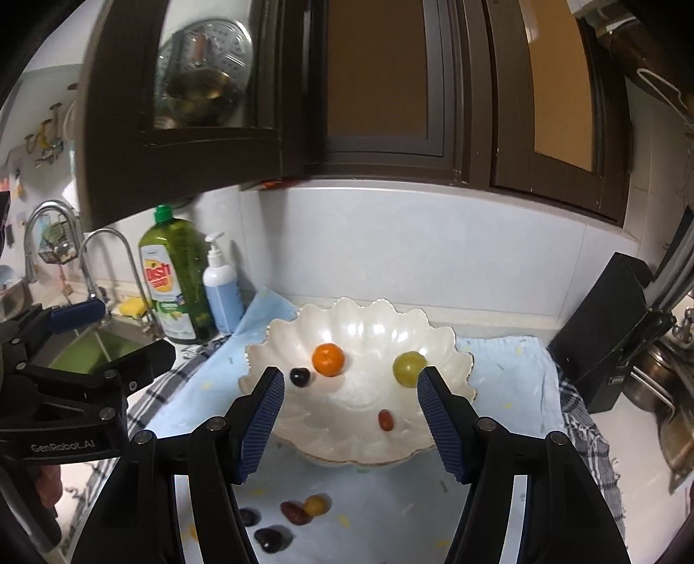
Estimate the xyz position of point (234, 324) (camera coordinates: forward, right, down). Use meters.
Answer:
(0.441, -0.207, 0.047)

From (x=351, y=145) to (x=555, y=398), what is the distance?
1.865ft

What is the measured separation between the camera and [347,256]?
41.9 centimetres

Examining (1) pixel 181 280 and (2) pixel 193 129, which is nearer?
(2) pixel 193 129

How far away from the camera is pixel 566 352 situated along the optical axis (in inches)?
13.33

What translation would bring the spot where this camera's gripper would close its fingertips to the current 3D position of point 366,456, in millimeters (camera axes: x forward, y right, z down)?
(99, 14, 117)

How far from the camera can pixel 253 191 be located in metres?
0.387

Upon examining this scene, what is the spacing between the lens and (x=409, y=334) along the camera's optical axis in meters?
0.400

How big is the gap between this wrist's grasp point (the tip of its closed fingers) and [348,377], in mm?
249

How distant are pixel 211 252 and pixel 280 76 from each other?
0.975 ft

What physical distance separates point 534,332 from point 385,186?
369 mm

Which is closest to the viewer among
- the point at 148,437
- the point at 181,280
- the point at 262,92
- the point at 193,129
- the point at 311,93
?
the point at 148,437

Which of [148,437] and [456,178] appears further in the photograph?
[456,178]

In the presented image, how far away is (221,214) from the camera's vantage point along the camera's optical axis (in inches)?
16.26

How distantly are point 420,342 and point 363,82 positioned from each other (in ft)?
1.623

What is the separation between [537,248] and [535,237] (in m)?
0.020

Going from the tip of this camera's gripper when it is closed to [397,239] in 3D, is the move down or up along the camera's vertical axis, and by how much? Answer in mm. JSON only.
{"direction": "up", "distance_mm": 125}

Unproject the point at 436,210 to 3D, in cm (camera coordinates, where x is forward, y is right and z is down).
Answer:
(35.9, 12.3, -12.8)

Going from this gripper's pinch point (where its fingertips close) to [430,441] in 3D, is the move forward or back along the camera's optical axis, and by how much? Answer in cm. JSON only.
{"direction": "forward", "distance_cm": 9.2}

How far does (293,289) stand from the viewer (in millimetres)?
464

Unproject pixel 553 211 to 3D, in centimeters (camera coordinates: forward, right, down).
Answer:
(33.2, 33.4, -14.3)

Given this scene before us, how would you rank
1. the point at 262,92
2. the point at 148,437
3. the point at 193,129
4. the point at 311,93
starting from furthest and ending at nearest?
the point at 311,93 → the point at 262,92 → the point at 193,129 → the point at 148,437

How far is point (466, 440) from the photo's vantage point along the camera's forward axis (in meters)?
0.069

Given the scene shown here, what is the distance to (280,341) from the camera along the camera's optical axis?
375 mm

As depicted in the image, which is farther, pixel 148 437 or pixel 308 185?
pixel 308 185

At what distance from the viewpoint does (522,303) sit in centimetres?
40.4

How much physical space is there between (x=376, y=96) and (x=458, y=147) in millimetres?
187
